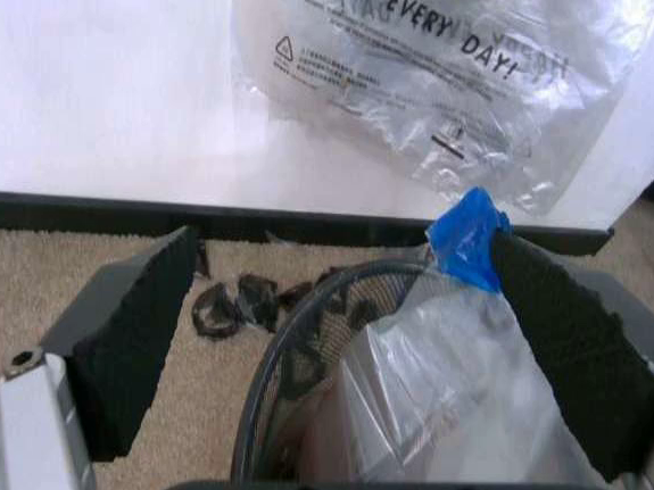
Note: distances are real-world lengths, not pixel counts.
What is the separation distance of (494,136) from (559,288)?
31.4 cm

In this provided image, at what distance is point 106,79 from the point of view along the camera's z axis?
37.3 cm

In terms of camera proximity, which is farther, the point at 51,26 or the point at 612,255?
the point at 612,255

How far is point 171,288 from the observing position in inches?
4.06

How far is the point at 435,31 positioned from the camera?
34.7cm

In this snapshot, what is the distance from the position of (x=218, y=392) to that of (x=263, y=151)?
23.0cm

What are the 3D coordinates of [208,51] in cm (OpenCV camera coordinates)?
(-12.2, -14.9, 37.4)

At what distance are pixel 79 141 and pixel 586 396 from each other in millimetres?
487

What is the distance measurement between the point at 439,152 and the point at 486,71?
0.240 feet

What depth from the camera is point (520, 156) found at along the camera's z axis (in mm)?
380

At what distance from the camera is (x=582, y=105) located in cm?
34.7

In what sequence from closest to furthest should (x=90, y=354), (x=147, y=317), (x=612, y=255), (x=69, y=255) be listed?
(x=90, y=354) → (x=147, y=317) → (x=69, y=255) → (x=612, y=255)

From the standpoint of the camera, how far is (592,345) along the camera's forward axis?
0.087m

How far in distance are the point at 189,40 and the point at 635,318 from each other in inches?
15.19

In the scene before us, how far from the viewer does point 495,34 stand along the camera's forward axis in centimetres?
34.1

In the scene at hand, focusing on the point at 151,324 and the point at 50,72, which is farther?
the point at 50,72

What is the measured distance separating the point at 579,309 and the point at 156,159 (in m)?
0.454

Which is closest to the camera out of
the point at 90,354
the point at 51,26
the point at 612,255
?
the point at 90,354

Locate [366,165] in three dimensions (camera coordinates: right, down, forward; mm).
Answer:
(54, -81, 508)

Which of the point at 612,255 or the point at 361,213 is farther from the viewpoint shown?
the point at 612,255

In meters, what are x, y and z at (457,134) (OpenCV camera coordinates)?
(0.135, -0.085, 0.386)

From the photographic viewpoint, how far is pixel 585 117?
35.2 cm

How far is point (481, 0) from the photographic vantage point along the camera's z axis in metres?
0.333
